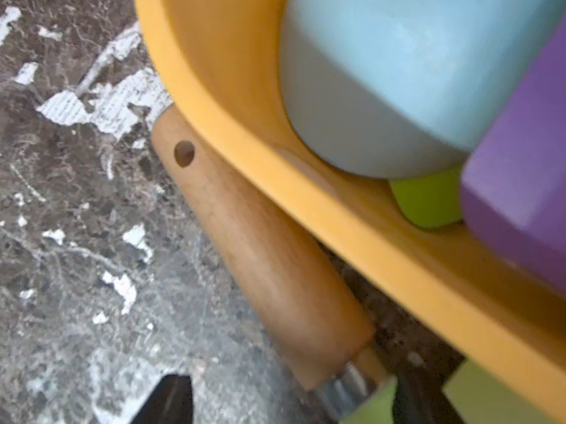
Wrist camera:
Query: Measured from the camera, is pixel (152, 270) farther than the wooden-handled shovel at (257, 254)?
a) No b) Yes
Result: b) Yes
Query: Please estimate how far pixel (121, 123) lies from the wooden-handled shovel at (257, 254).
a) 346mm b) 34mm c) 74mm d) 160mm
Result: c) 74mm
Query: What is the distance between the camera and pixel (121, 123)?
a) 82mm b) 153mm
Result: b) 153mm
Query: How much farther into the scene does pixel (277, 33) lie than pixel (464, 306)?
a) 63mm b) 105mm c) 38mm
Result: a) 63mm
